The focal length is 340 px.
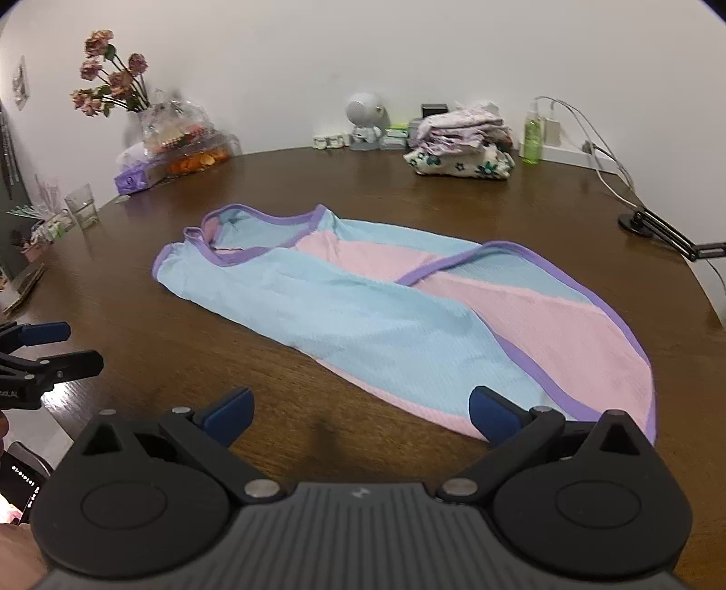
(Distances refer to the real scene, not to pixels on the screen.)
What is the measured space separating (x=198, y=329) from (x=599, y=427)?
30.6 cm

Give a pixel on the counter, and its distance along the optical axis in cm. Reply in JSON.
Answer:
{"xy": [272, 399], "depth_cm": 22.0}

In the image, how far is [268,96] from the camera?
0.73m

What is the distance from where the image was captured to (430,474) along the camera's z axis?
168 mm

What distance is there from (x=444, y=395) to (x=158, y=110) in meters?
1.07

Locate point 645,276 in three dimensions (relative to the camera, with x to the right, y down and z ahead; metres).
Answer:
(0.300, -0.034, 0.267)

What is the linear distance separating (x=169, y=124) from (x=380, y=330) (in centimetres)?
93.7

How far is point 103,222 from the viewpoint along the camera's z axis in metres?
0.67

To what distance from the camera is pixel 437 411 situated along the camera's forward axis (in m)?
0.20

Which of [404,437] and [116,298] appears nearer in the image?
[404,437]

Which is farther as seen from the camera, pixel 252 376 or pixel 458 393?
pixel 252 376

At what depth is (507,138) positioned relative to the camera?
0.56 meters

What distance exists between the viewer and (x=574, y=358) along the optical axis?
209 mm

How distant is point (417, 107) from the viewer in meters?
0.64

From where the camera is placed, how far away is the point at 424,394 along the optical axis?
8.05 inches

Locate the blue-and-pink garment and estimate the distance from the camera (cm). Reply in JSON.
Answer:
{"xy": [399, 313], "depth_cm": 25.5}

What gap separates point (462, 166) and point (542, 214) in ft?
0.50

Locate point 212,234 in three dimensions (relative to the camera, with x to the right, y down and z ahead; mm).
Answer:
(-204, -100, 416)

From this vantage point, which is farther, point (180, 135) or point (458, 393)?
point (180, 135)
